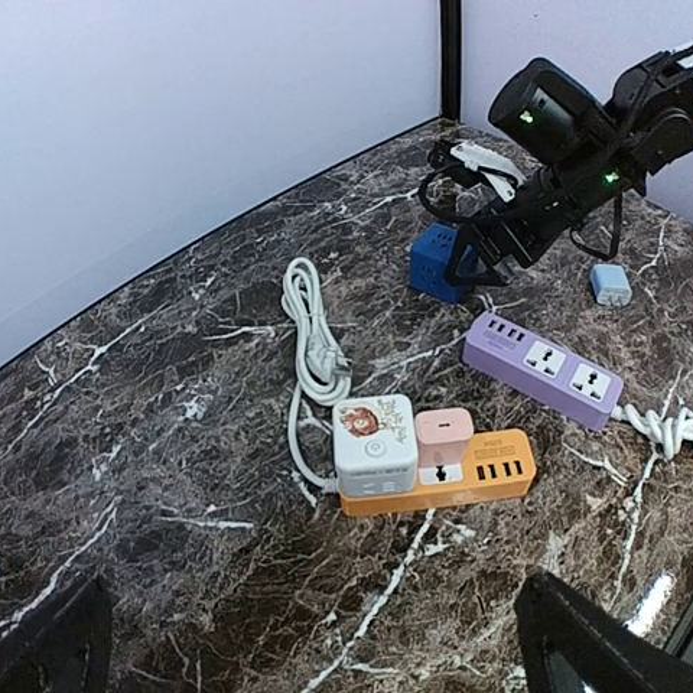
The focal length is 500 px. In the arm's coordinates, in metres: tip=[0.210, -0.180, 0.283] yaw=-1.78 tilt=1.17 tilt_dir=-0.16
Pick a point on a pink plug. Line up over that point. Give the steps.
Pink plug: at (443, 429)
Going straight down, the gripper lands at: (358, 687)
Error right in the image ≈ 0.072 m
Error up in the image ≈ 0.169 m
Image right, in the arm's axes = (cos(yaw), sin(yaw)) = (cos(-1.78), sin(-1.78)) = (-0.208, -0.978)
Image up, in the arm's axes = (-sin(yaw), cos(yaw)) = (0.978, -0.208)
Move = error right * image right + error up * image up = 0.072 * (-0.208, -0.978) + 0.169 * (0.978, -0.208) = (0.150, -0.106) m
Goal = tip + move = (0.210, -0.180) + (0.150, -0.106) = (0.360, -0.286) m
Distance to move = sqrt(0.150^2 + (-0.106)^2) = 0.184 m
Already lined up (within 0.02 m)? 0.184 >= 0.02, so no
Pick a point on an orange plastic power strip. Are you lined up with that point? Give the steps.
Orange plastic power strip: at (498, 465)
Going straight down, the gripper lands at: (358, 687)
Error right in the image ≈ 0.119 m
Error up in the image ≈ 0.156 m
Image right, in the arm's axes = (cos(yaw), sin(yaw)) = (cos(-1.78), sin(-1.78)) = (-0.208, -0.978)
Image up, in the arm's axes = (-sin(yaw), cos(yaw)) = (0.978, -0.208)
Move = error right * image right + error up * image up = 0.119 * (-0.208, -0.978) + 0.156 * (0.978, -0.208) = (0.128, -0.149) m
Goal = tip + move = (0.210, -0.180) + (0.128, -0.149) = (0.338, -0.329) m
Distance to move = sqrt(0.128^2 + (-0.149)^2) = 0.196 m
Lined up (within 0.02 m)? 0.196 >= 0.02, so no
